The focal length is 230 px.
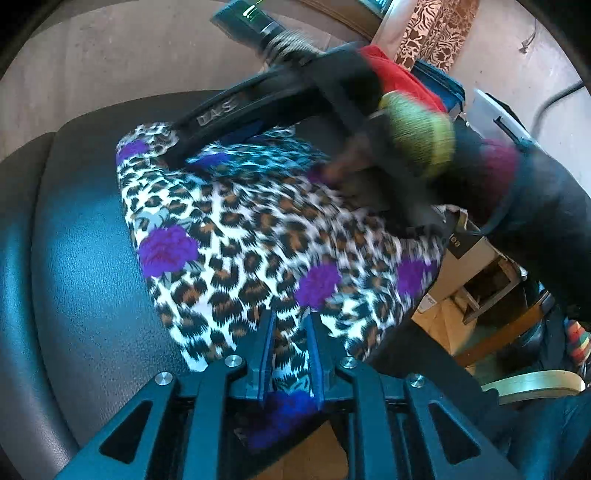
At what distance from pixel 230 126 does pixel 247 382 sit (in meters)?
0.13

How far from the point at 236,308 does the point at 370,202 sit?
0.13 meters

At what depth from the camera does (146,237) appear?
0.11 meters

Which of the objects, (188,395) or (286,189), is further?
(286,189)

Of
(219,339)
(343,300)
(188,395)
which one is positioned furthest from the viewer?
(343,300)

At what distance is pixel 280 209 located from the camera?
0.15 m

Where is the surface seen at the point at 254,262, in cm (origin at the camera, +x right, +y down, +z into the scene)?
(-2.1, 0.4, 12.7)

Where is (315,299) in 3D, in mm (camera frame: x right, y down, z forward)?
(13, 25, 131)

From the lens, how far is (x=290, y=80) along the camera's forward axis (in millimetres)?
102

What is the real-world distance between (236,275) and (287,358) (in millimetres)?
51

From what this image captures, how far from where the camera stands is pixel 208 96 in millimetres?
357

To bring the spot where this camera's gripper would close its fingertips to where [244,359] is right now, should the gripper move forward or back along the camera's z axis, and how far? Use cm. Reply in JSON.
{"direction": "back", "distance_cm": 5.3}

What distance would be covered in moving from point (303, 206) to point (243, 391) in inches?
5.11

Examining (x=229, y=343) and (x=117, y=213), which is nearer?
(x=229, y=343)

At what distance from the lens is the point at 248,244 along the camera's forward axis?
0.13 meters

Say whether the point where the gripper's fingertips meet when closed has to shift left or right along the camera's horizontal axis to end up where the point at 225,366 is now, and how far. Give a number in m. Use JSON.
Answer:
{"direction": "left", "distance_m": 0.024}

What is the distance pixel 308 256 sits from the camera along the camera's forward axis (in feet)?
0.47

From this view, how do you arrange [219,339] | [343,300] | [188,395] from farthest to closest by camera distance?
1. [343,300]
2. [219,339]
3. [188,395]

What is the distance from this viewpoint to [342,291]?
0.14 m

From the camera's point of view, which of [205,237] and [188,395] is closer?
[188,395]

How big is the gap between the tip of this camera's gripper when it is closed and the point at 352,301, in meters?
0.04

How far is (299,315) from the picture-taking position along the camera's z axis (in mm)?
122

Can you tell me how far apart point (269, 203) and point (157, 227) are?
78 mm

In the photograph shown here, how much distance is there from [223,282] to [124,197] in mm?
103

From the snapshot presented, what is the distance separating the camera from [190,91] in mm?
364

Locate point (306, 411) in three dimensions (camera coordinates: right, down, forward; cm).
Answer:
(0.7, 7.8, 9.6)

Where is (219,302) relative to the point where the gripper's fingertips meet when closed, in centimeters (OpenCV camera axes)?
(-3.7, -1.1, -2.0)
